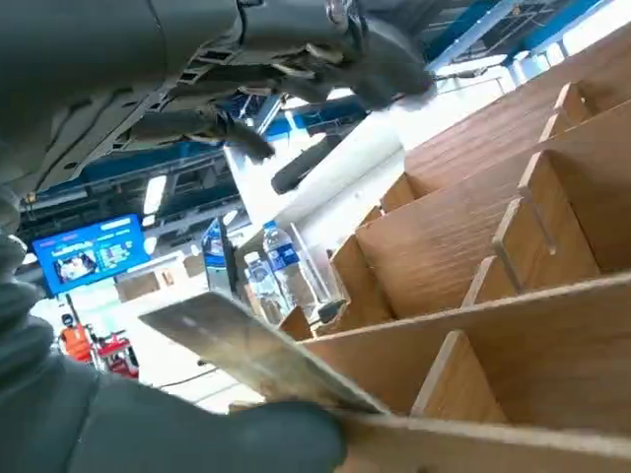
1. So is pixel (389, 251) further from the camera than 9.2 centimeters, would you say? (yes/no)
Yes.
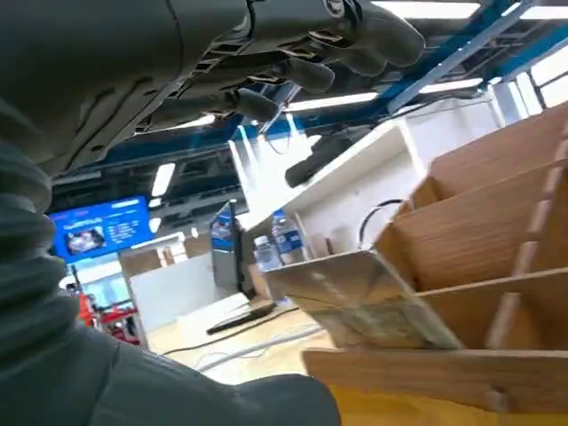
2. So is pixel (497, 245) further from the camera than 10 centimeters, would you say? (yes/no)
Yes.
